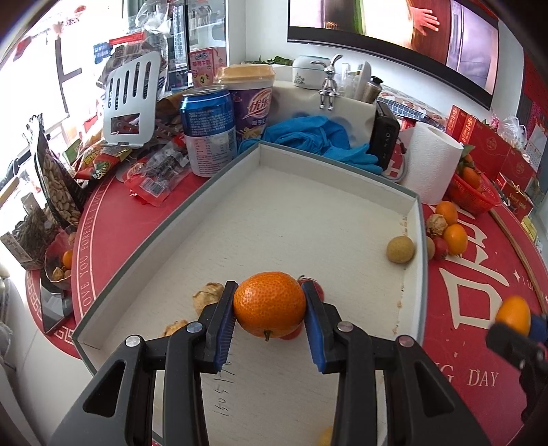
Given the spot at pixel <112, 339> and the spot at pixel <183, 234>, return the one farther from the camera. the spot at pixel <183, 234>
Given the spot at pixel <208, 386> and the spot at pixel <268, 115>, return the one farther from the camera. the spot at pixel <268, 115>
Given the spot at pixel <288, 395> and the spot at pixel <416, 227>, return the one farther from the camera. the spot at pixel <416, 227>
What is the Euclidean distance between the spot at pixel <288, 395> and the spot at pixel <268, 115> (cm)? roughly 33.1 centimetres
